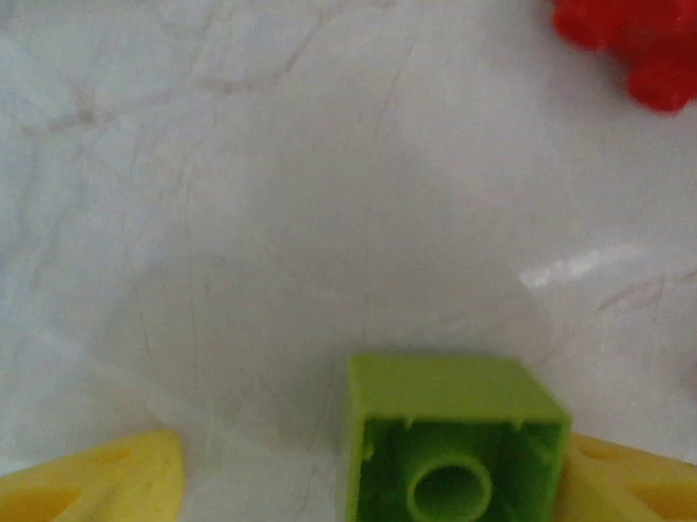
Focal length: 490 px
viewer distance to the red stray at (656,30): 6.1 cm.
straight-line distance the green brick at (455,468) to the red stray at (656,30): 7.0 cm.
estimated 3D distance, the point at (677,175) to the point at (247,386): 8.7 cm.
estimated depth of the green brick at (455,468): 8.1 cm.
